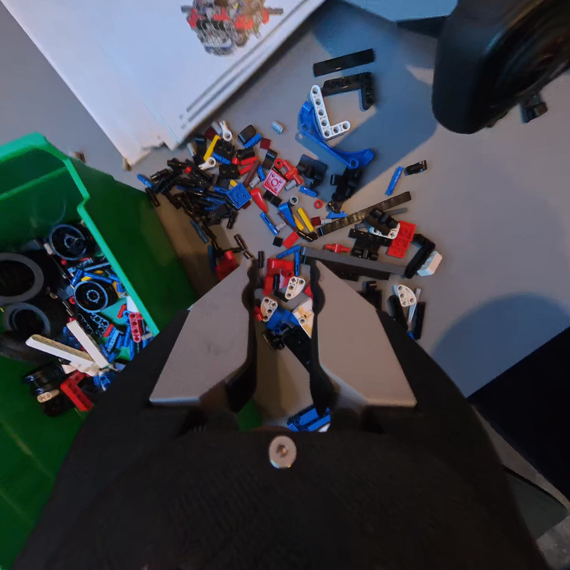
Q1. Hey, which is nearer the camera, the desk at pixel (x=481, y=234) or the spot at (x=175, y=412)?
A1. spot at (x=175, y=412)

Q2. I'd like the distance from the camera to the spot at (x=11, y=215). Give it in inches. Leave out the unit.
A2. 6.4

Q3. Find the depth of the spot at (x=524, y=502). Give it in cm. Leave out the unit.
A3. 33.3

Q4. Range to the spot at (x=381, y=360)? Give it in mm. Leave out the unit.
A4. 74

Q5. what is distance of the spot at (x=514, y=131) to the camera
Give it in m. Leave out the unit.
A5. 0.208

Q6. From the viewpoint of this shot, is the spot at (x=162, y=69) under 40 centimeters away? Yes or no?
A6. yes

